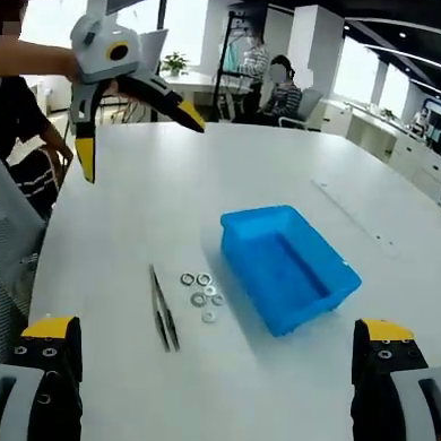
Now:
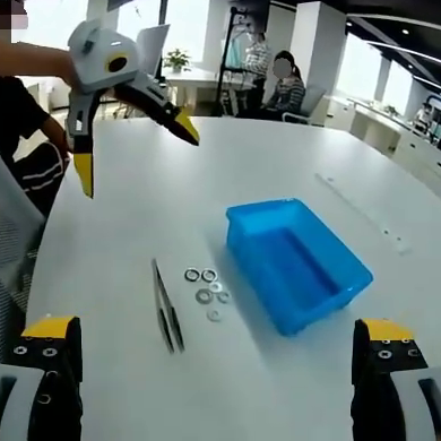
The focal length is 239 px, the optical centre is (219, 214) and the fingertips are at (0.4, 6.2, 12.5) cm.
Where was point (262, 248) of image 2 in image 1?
[255, 253]
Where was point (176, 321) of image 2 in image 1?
[172, 323]
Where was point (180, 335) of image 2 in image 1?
[176, 336]
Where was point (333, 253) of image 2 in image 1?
[323, 258]
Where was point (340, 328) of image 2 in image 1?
[330, 330]
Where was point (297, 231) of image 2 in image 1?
[289, 236]
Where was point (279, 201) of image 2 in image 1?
[272, 208]
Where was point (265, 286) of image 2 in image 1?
[257, 290]
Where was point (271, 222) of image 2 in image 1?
[264, 227]
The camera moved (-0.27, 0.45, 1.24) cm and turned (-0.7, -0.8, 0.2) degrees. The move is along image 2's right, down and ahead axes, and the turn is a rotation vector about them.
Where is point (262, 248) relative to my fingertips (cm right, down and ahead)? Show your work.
In image 1: (255, 253)
Lens distortion: small
With the camera's turn undone = (255, 253) rotated by (0.7, 0.8, -0.2) degrees = (258, 250)
Parallax in x = 258 - 262 = -4 px, too small to triangulate
Estimated depth ≈ 32.1 cm
Right of the camera = (x - centre x) × depth / focal length = (262 - 219) × 32.1 / 239 = 5.8 cm
Down from the camera = (y - centre y) × depth / focal length = (248 - 214) × 32.1 / 239 = 4.6 cm
From the fingertips = (right, down, depth) - fingertips = (5.8, 4.6, 32.1) - (0.4, 6.2, 12.5) = (5.4, -1.6, 19.6) cm
Between the fingers? no
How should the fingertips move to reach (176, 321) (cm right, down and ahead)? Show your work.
In image 1: (172, 323)
Lens distortion: too large to triangulate
Estimated depth ≈ 22.1 cm
Right of the camera ≈ -4.4 cm
Down from the camera ≈ 10.8 cm
From the fingertips = (right, down, depth) - fingertips = (-4.4, 10.8, 22.1) - (0.4, 6.2, 12.5) = (-4.8, 4.6, 9.6) cm
Between the fingers? no
